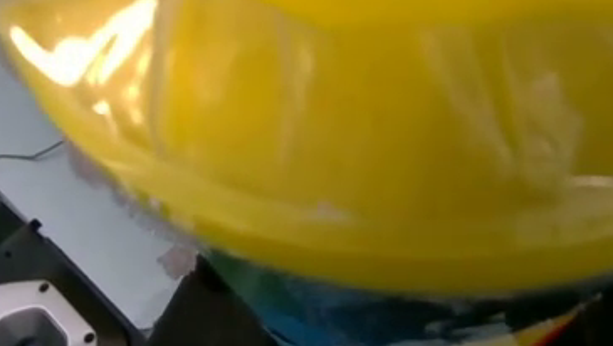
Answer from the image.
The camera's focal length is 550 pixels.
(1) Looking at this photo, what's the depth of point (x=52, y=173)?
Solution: 4.9 feet
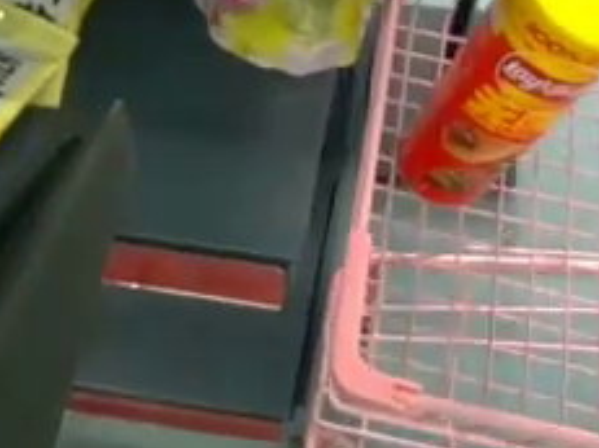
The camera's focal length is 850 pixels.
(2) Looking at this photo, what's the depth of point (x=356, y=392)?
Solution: 1.3 feet
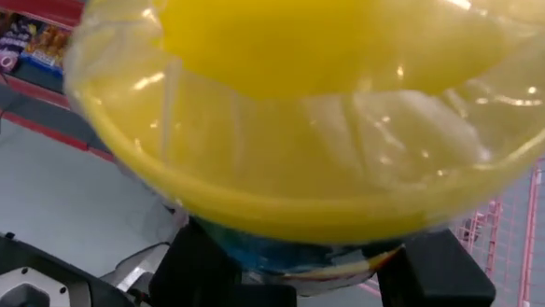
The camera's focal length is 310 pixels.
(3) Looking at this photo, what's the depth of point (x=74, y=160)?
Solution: 4.3 feet
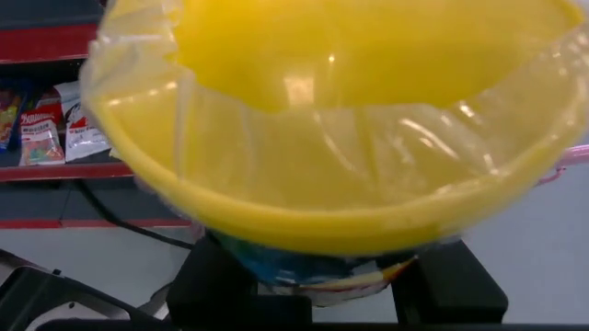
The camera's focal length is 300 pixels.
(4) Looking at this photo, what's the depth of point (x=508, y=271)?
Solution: 3.6 feet
